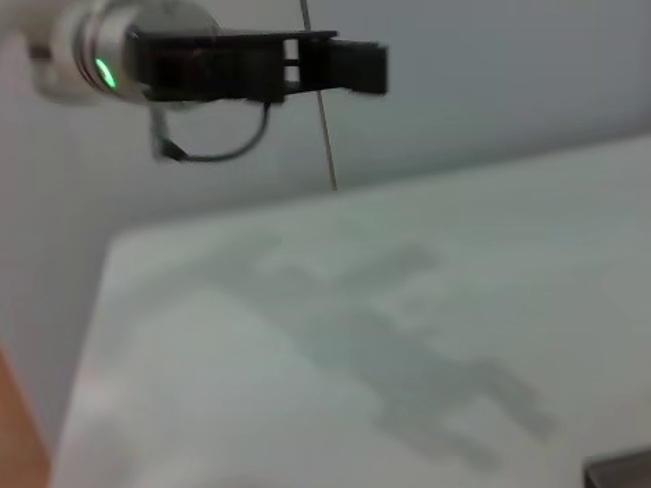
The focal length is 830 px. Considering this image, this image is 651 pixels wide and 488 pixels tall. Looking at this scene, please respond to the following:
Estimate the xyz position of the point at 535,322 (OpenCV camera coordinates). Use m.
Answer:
(0.149, 0.056, 0.585)

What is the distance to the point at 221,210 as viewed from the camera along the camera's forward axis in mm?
832

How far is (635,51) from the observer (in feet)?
2.654

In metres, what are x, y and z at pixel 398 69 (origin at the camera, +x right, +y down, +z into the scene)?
(0.070, -0.167, 0.802)

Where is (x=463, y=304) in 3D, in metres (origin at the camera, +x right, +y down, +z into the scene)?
(0.103, 0.045, 0.616)

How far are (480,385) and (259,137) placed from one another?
375 millimetres

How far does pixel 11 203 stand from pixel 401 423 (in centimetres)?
49.9

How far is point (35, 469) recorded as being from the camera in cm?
149.5

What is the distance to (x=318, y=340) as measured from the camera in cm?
59.7

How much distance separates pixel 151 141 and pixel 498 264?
1.174 ft

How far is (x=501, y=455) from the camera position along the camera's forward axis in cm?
47.4

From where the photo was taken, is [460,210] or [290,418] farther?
[460,210]

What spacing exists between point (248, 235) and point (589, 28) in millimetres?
380

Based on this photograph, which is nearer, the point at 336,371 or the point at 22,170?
the point at 336,371

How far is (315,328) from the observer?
0.612 metres

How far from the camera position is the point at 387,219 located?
0.755 metres

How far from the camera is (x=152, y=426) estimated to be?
21.16 inches

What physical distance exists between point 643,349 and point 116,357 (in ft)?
1.200

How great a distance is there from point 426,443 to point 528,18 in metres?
0.464

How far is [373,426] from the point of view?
51.0 cm

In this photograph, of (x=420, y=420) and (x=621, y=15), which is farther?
(x=621, y=15)
